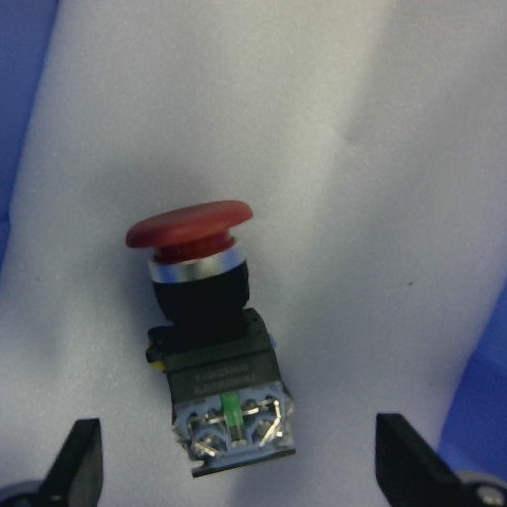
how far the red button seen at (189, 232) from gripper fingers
70 mm.

